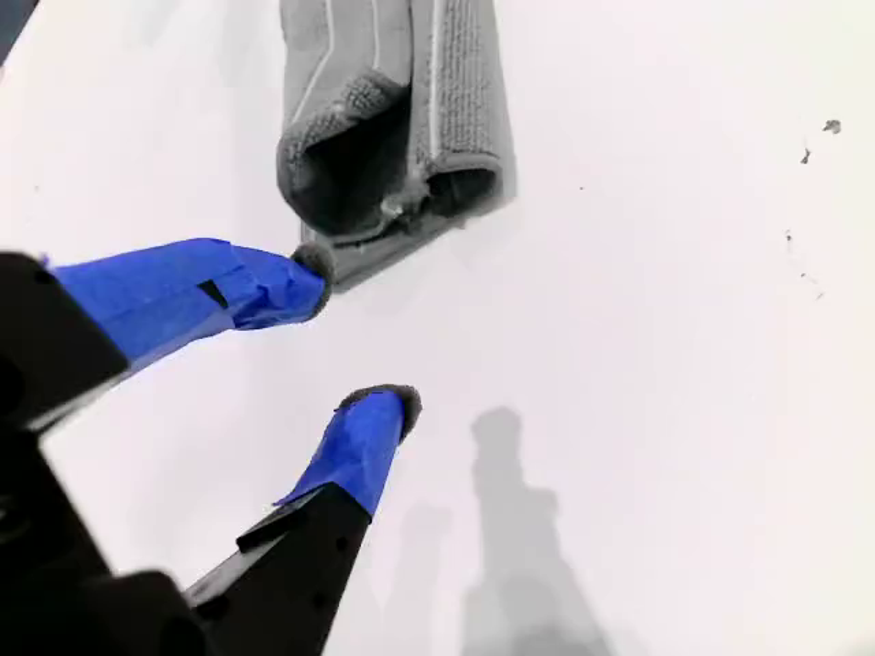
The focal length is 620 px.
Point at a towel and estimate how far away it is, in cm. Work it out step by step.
Pixel: (393, 149)
Edges: (279, 145), (506, 145)
Size in the image = 506 - 279 = 227 px
Actual size ≈ 8.5 cm
Distance from the camera = focal length * actual size / size in the image = 620 * 8.5 / 227 = 23.2 cm
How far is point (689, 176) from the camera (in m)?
0.175
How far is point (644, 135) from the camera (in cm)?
18.6
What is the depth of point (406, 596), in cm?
21.6
